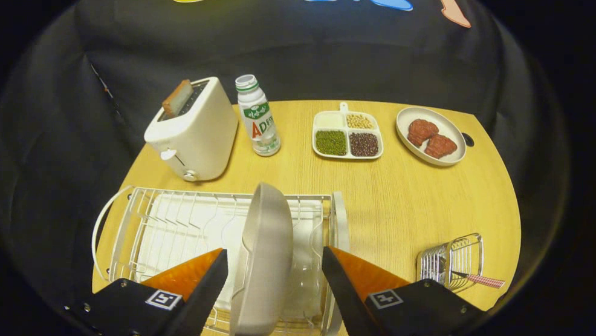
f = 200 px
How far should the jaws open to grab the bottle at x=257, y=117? ~2.1 in.
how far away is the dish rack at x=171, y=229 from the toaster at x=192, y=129 ~9.1 in.
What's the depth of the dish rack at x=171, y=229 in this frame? ~13.5 in.
